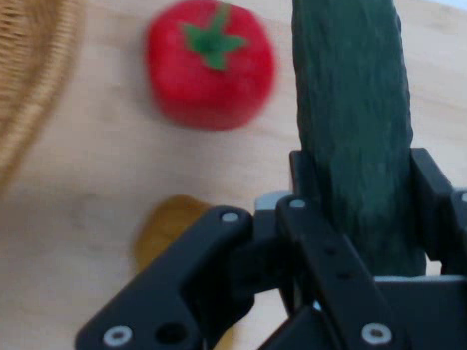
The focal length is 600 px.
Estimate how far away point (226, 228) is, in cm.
13.9
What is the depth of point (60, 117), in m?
0.37
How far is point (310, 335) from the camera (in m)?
0.10
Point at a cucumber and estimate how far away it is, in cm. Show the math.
Pixel: (352, 75)
Edges: (298, 92), (407, 83)
Size in pixels = sqrt((407 - 298)^2 + (92 - 83)^2) = 109 px
Physical size: about 3.4 cm
Distance from the camera = focal length * physical size / size in pixels = 600 * 3.4 / 109 = 18.7 cm
